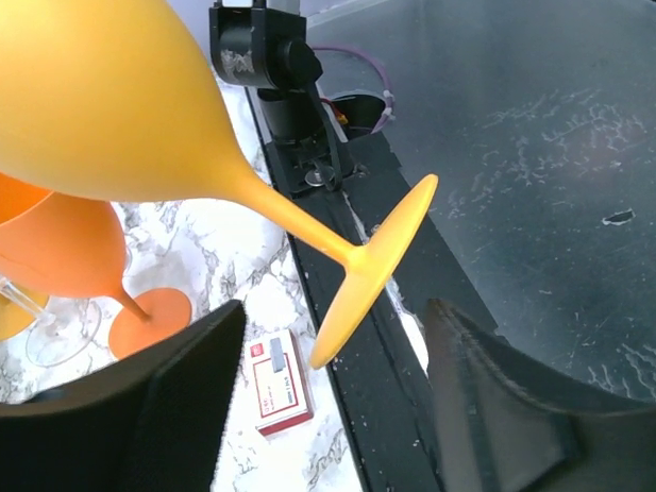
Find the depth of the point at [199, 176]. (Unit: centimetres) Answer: The distance from the camera to the point at [199, 176] is 14.7 centimetres.
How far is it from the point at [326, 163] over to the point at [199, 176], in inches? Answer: distance from the point at [326, 163] to the point at [199, 176] is roughly 13.1 inches
